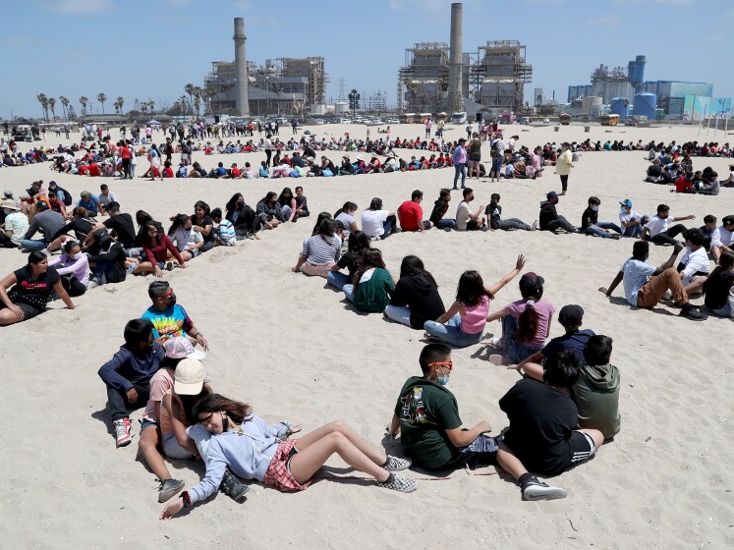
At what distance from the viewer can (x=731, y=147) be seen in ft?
108

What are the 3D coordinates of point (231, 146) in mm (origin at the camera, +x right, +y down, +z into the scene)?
(-7574, -7165, 32113)

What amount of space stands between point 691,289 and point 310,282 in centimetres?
515

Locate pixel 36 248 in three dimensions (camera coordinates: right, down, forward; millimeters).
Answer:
(-5994, -473, 10445)

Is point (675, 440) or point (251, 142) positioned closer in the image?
point (675, 440)

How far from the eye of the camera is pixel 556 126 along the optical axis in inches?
2108

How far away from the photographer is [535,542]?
3.46 metres

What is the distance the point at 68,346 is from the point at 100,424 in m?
1.87

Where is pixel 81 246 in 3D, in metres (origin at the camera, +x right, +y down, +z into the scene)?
(-4.34, -0.44, 8.72)

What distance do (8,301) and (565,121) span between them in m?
63.1

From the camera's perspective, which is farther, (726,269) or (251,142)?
(251,142)

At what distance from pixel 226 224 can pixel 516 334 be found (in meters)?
6.25

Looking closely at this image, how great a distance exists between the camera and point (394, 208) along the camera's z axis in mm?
14654

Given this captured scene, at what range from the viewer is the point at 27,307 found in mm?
6819

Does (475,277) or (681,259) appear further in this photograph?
(681,259)

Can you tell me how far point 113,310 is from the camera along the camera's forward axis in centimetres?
721

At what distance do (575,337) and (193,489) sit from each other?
3.30 meters

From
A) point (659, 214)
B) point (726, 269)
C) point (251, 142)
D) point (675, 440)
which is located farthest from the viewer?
point (251, 142)

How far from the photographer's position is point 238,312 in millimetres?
7227

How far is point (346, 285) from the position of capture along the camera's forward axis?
24.9ft

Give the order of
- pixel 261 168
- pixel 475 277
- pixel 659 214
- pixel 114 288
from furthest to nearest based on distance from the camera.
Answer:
pixel 261 168 > pixel 659 214 > pixel 114 288 > pixel 475 277

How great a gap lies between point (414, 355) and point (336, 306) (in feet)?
5.64

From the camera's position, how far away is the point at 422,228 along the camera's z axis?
36.1ft
